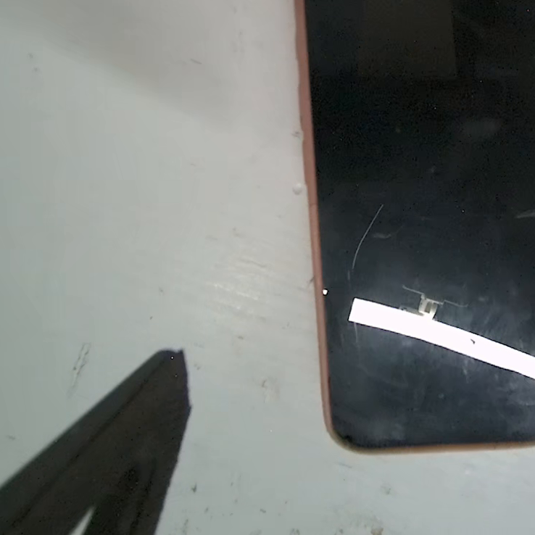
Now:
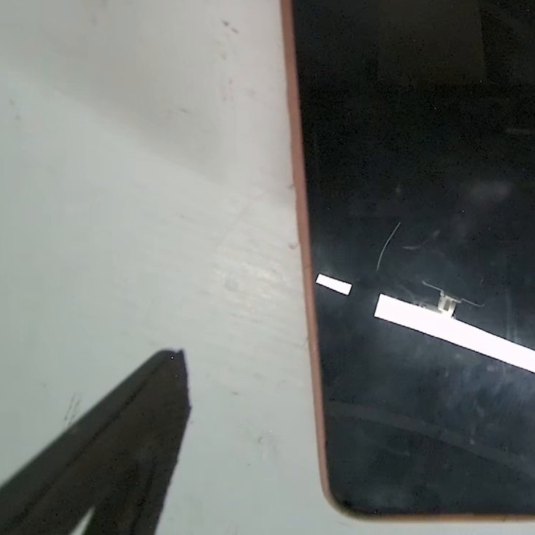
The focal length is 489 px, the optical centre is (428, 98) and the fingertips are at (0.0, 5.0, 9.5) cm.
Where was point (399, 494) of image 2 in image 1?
[397, 426]
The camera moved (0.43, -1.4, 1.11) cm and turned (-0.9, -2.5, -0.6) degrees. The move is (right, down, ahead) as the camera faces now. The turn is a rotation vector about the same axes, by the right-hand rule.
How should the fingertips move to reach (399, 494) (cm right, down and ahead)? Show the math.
Match in image 1: (397, 426)
Lens distortion: small
With the camera's turn undone = (397, 426) rotated by (0.9, 2.5, 0.6) degrees = (415, 414)
Disparity in y = 414 - 494 = -80 px
Pixels from centre = 414 - 98 = 316 px
Depth = (focal length × move down - pixels from centre × move ahead) / disparity = (489 × (-1.4) - 316 × 1.11) / (-80) = (-684.6 - 350.76) / (-80) = -1035.36 / (-80) = 12.9 cm
Right of the camera ≈ -0.8 cm
Down from the camera ≈ 9.8 cm
Offset = (right, down, depth) - fingertips = (-0.8, 9.8, 12.9) - (0.0, 5.0, 9.5) = (-0.8, 4.8, 3.4) cm
Between the fingers? no
